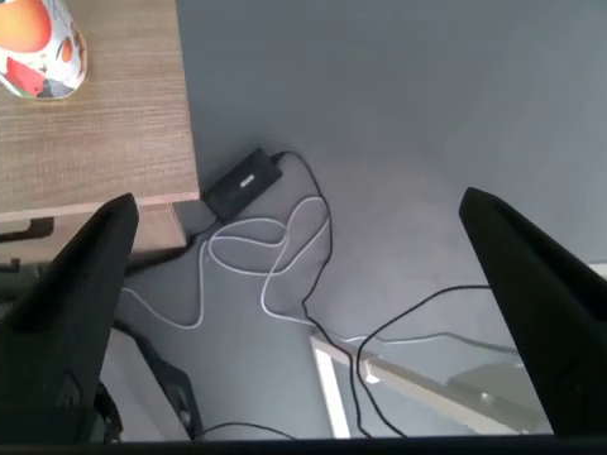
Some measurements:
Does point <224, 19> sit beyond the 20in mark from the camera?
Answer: Yes.
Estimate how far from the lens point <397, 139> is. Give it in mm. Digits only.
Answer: 1266
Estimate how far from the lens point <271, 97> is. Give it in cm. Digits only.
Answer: 119
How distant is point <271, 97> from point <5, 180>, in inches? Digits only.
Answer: 38
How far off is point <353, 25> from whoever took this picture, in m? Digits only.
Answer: 1.29
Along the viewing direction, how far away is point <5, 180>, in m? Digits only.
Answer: 0.30
